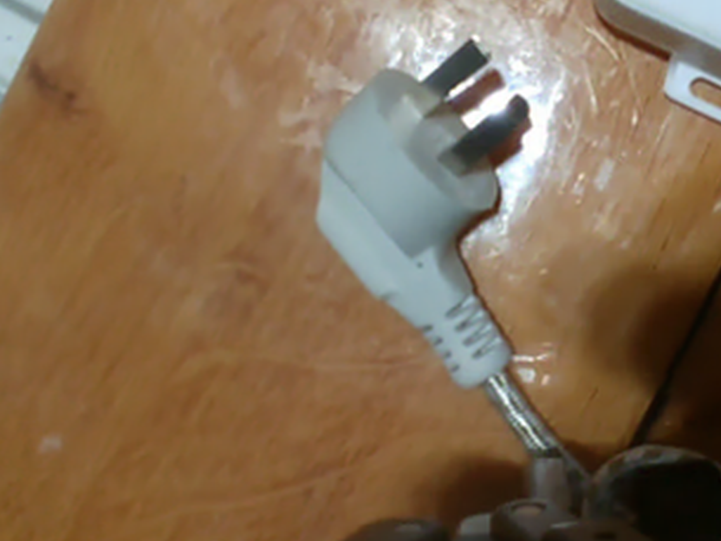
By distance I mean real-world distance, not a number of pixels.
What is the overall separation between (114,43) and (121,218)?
1.61 inches

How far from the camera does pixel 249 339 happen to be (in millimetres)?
257

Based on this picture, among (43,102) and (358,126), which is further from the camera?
(43,102)

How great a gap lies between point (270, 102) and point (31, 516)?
11.3 cm

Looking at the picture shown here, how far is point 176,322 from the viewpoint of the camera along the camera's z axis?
259mm

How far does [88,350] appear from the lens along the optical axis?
0.865ft

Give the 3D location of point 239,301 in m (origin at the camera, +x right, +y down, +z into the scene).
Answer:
(-0.028, 0.007, 0.257)

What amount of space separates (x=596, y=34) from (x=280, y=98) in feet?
0.245

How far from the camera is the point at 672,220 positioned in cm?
23.8

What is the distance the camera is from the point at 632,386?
242mm

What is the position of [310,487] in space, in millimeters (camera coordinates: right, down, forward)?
(-11, 51, 256)

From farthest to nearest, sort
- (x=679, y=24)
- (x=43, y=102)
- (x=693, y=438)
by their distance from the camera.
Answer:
(x=43, y=102) → (x=693, y=438) → (x=679, y=24)

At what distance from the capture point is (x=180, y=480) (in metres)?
0.261

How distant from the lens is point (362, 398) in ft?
0.830

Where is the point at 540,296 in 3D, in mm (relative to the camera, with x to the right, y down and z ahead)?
(41, 6, 244)

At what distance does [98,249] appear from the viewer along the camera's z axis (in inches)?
10.30

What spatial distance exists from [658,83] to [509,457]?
0.093 meters

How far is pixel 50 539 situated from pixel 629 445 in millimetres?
138

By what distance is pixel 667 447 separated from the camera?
0.772 ft

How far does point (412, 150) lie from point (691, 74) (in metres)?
0.069

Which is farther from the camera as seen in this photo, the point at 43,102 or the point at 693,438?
the point at 43,102

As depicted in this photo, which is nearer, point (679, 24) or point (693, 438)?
point (679, 24)

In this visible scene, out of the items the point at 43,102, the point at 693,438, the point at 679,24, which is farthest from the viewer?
the point at 43,102
